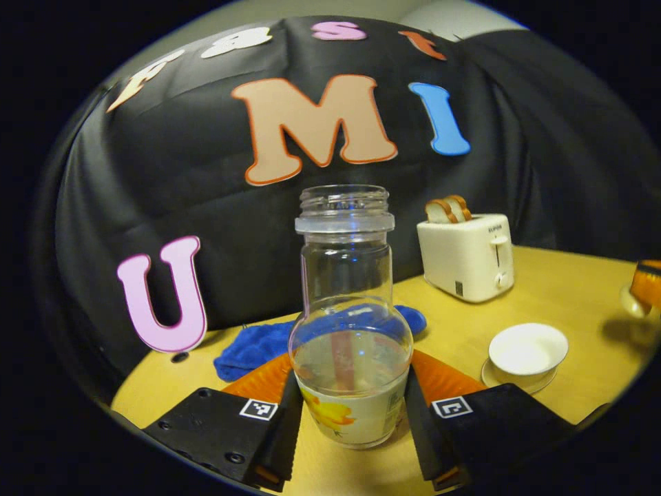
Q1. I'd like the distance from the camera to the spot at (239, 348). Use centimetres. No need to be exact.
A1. Roughly 33 cm from the viewpoint.

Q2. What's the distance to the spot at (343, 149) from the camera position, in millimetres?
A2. Looks like 506 mm.

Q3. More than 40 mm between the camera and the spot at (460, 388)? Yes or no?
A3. yes

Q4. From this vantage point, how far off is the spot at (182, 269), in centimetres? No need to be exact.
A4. It's about 49 cm away.

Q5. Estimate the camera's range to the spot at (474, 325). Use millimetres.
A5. That's 290 mm.

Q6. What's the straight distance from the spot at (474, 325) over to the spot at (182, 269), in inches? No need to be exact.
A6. It comes to 26 in.

